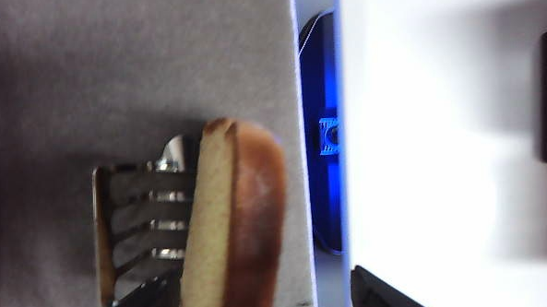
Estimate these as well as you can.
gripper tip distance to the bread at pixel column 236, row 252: 15 millimeters
